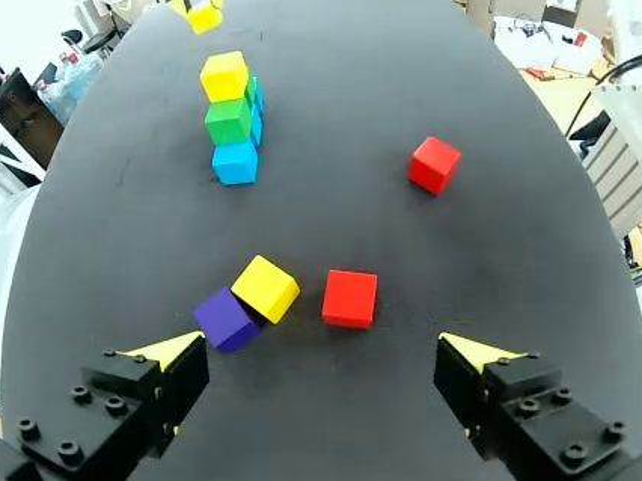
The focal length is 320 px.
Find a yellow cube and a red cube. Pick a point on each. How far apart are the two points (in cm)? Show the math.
Yellow cube: at (267, 290), depth ~ 19.5 cm
Red cube: at (351, 291), depth ~ 19.0 cm
Difference across the image ~ 5.2 cm
Depth difference = 19.5 - 19.0 = 0.5 cm
Distance = sqrt(difference across the image**2 + depth difference**2) = sqrt(5.2**2 + 0.5**2) = 5.2 cm
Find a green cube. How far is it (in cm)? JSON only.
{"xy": [231, 116], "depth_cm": 23.5}
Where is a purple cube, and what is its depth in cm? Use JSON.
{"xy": [223, 320], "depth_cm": 18.8}
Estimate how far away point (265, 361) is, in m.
0.200
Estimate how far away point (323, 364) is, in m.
0.196
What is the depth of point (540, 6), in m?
1.310
